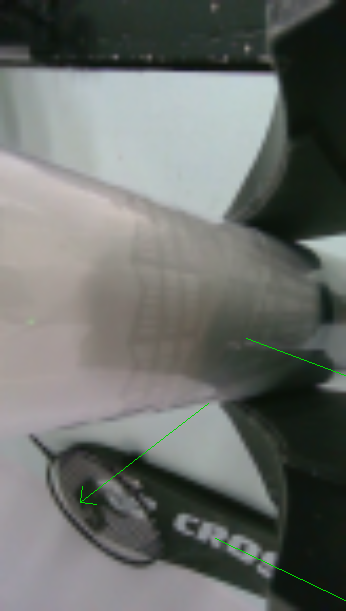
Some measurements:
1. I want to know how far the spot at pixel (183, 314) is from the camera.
Around 60 mm
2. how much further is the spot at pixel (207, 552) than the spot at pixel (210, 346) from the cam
Around 418 mm
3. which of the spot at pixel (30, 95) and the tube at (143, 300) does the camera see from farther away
The spot at pixel (30, 95)
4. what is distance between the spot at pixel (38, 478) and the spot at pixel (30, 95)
Around 690 mm
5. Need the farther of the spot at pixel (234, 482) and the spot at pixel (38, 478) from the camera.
The spot at pixel (38, 478)
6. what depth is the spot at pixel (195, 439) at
Around 404 mm
